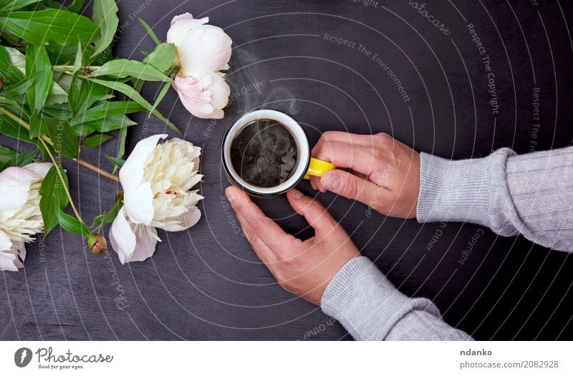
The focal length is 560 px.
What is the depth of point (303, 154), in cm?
58.9
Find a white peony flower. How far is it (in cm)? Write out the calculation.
Pixel: (155, 196)
Opposite edges: (124, 263), (180, 140)
Span in the image = sqrt((180 - 124)^2 + (263 - 140)^2) = 135 px
Physical span ≈ 13.3 cm
Distance = focal length * physical span / span in the image = 560 * 13.3 / 135 = 55.2 cm
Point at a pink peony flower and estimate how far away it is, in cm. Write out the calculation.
Pixel: (200, 65)
Opposite edges: (189, 13), (210, 118)
Span in the image = sqrt((210 - 189)^2 + (118 - 13)^2) = 107 px
Physical span ≈ 10.8 cm
Distance = focal length * physical span / span in the image = 560 * 10.8 / 107 = 56.5 cm
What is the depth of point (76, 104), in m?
0.56
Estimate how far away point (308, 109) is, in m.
0.65
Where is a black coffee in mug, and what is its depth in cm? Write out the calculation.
Pixel: (268, 153)
Opposite edges: (222, 141), (335, 167)
Span in the image = sqrt((335 - 222)^2 + (167 - 141)^2) = 116 px
Physical span ≈ 12.3 cm
Distance = focal length * physical span / span in the image = 560 * 12.3 / 116 = 59.4 cm
